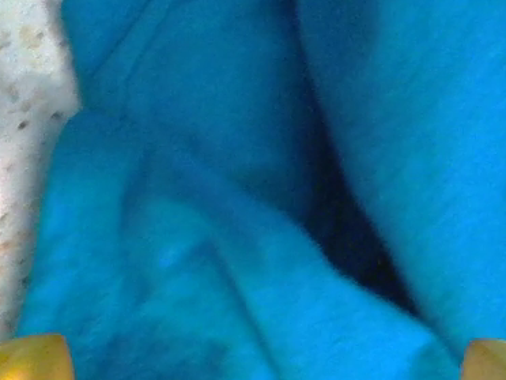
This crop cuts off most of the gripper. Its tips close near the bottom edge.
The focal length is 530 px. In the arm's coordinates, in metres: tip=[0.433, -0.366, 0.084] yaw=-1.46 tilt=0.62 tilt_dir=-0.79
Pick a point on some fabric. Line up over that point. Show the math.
Fabric: pixel (313, 188)
Where the gripper would land: (201, 312)
Error right in the image ≈ 0.049 m
Error up in the image ≈ 0.022 m
Image right, in the arm's axes = (cos(yaw), sin(yaw)) = (cos(-1.46), sin(-1.46)) = (0.111, -0.994)
Image up, in the arm's axes = (-sin(yaw), cos(yaw)) = (0.994, 0.111)
Move = error right · image right + error up · image up = 0.049 · (0.111, -0.994) + 0.022 · (0.994, 0.111) = (0.027, -0.046) m
New position = tip + move = (0.433, -0.366) + (0.027, -0.046) = (0.460, -0.412) m
Distance to move = √(0.027² + (-0.046)²) = 0.053 m
Lined up before the move (within 0.02 m)? 0.053 ≥ 0.02, so no
